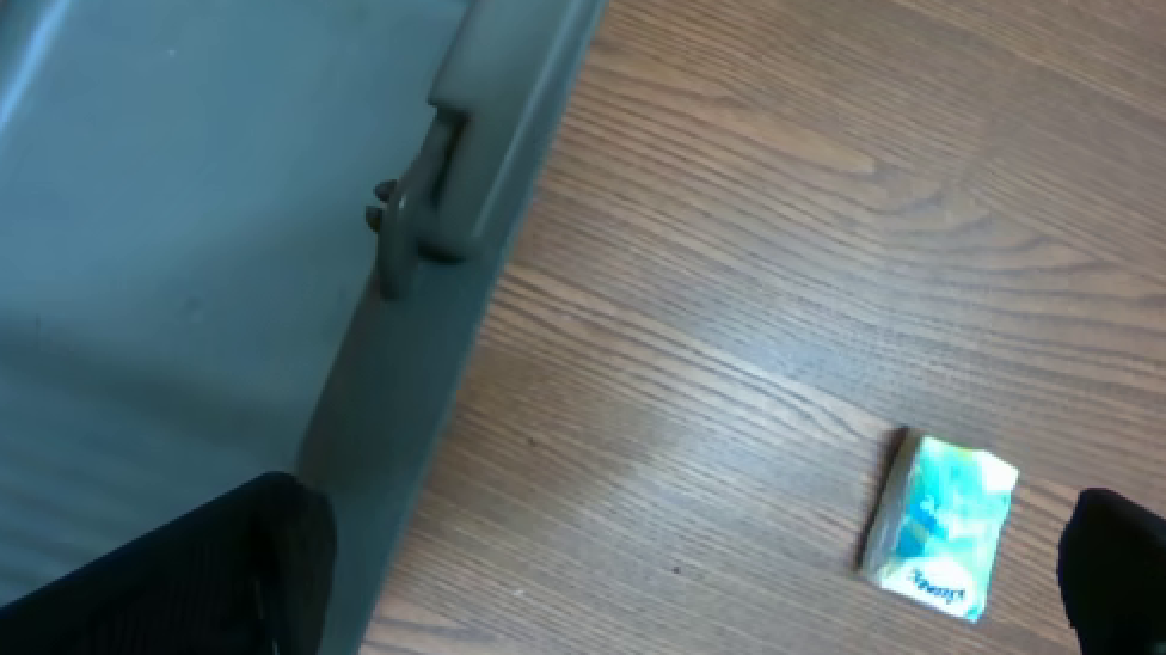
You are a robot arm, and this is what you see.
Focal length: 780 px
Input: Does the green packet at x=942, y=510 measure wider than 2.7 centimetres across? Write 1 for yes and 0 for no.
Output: 1
